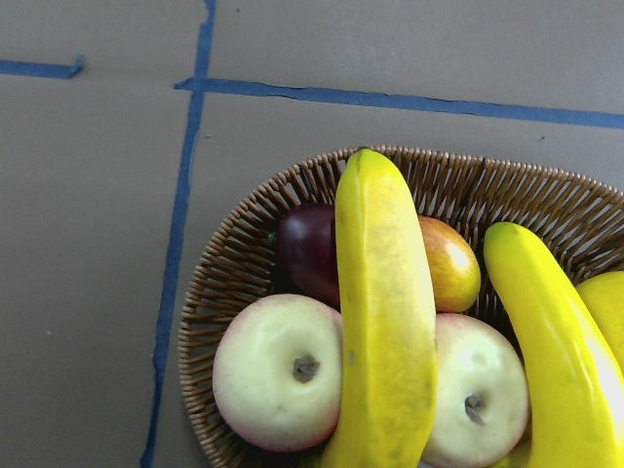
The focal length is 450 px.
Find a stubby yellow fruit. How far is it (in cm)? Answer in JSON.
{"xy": [453, 265], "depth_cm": 24.4}
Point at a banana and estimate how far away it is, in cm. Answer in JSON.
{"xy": [384, 278], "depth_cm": 20.2}
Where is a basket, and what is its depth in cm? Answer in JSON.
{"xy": [466, 190], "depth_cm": 27.8}
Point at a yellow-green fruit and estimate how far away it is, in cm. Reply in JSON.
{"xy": [601, 292], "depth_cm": 24.6}
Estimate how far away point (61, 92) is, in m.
0.320
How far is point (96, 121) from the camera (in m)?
0.318
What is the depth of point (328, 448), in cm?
22.2
